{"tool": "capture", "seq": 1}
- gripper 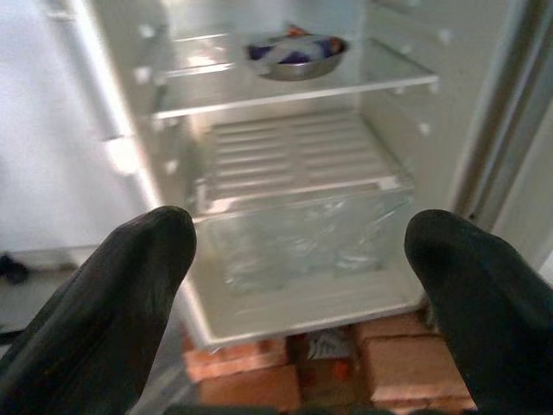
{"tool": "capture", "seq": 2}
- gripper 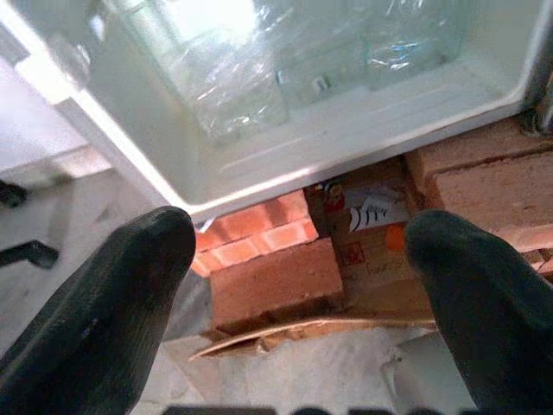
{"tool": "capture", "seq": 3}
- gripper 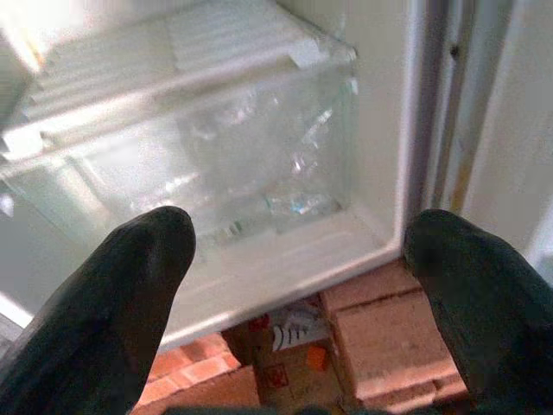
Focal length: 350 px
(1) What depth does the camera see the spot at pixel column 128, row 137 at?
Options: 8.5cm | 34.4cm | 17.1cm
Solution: 34.4cm
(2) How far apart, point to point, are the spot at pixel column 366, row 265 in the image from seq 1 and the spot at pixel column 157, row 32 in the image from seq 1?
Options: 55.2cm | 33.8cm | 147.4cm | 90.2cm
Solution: 55.2cm
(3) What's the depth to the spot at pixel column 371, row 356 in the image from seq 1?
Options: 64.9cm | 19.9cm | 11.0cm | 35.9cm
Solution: 64.9cm
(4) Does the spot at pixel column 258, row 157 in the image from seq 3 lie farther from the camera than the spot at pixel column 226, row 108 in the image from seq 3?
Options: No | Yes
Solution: Yes
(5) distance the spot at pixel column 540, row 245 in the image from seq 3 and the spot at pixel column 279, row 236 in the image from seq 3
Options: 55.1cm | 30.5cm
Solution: 30.5cm
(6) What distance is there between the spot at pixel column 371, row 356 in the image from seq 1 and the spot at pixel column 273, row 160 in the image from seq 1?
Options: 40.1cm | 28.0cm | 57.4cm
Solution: 40.1cm
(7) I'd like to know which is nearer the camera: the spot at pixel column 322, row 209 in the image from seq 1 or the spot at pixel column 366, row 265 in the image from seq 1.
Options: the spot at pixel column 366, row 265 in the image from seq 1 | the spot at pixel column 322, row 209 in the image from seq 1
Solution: the spot at pixel column 322, row 209 in the image from seq 1
